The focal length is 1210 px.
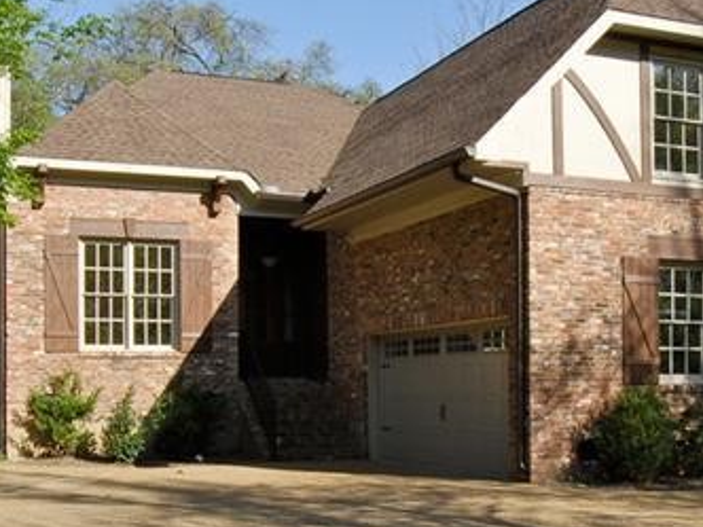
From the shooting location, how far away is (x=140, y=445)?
59.3 feet

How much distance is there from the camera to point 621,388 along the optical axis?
14.7 meters

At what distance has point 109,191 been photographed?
1882 centimetres

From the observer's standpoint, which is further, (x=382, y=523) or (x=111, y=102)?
(x=111, y=102)

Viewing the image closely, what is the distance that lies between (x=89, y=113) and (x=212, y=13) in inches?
1208

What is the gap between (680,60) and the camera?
1550 cm

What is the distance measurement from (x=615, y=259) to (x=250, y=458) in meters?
6.97

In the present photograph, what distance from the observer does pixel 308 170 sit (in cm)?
2141

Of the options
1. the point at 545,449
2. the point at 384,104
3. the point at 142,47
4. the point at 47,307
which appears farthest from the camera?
the point at 142,47

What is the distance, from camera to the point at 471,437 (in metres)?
16.1

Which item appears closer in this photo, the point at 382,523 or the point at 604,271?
the point at 382,523

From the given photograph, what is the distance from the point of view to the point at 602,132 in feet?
49.0

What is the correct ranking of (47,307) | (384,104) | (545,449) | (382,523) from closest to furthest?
(382,523)
(545,449)
(47,307)
(384,104)

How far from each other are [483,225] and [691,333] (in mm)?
3071

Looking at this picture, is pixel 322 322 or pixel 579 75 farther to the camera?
pixel 322 322

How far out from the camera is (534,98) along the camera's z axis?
14387 mm

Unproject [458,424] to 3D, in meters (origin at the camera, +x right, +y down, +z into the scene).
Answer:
(1.46, 2.20, 16.50)

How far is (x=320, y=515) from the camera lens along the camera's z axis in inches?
463

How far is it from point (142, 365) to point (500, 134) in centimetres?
736

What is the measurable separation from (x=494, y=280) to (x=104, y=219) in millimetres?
6671

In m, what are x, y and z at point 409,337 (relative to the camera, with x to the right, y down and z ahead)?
(0.87, 1.10, 18.05)

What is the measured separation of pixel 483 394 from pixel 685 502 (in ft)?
12.6

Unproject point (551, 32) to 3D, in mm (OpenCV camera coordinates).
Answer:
(2675, -3088, 16081)
